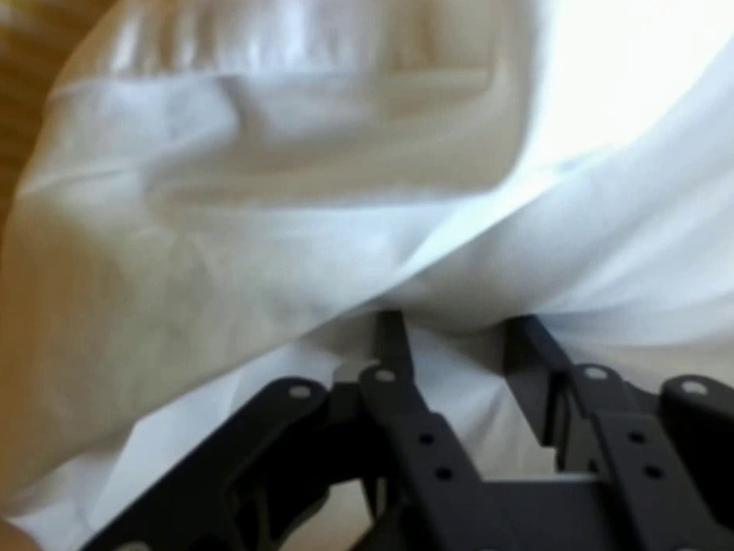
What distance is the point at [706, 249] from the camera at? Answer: 0.151m
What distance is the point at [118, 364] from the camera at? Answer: 0.136m
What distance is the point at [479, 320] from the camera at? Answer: 0.166m
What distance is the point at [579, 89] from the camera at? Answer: 0.123m
